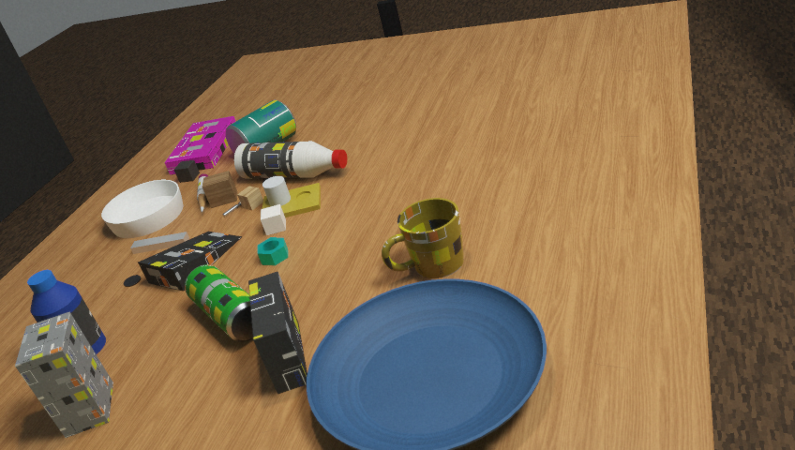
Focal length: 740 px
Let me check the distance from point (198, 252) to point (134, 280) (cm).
10.6
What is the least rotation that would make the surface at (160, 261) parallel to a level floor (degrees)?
16
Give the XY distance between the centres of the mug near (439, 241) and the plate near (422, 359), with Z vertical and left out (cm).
20.0
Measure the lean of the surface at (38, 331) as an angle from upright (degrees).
90
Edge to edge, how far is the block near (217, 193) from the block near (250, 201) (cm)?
2.8
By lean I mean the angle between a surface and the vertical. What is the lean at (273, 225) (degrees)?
0
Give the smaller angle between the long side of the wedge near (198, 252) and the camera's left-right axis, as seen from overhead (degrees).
60
